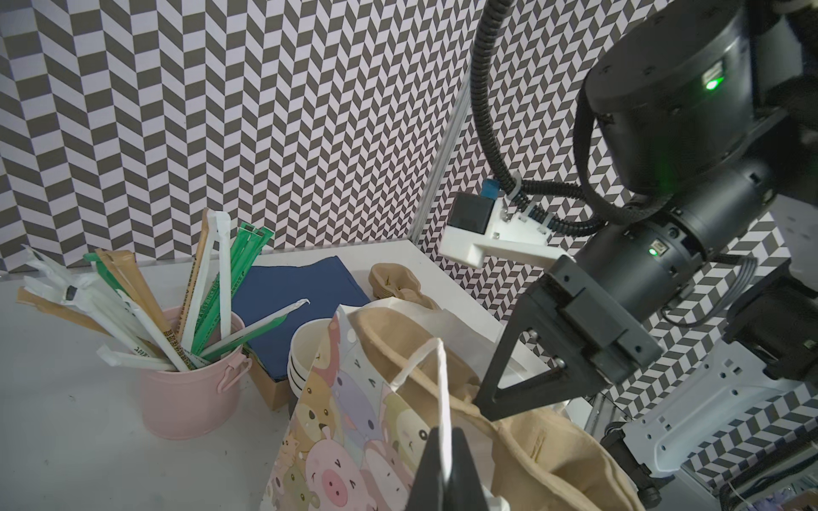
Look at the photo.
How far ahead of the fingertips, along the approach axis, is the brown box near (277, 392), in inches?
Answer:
8.4 in or so.
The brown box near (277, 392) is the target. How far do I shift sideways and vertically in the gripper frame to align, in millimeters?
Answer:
Shift 209 mm to the left and 219 mm down.
